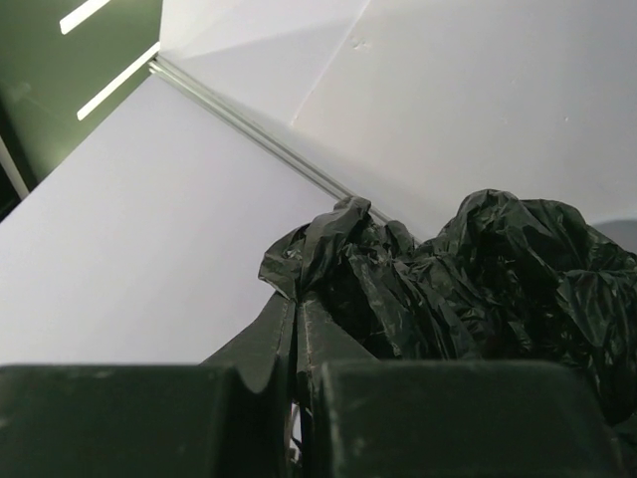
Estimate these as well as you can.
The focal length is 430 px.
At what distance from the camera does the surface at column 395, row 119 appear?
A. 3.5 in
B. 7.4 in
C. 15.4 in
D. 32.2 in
D.
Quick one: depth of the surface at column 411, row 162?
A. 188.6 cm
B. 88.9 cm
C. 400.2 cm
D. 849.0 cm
B.
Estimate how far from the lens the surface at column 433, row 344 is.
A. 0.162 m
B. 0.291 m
A.
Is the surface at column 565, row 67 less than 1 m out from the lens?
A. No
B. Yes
B.
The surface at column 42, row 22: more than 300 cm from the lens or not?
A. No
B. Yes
A.
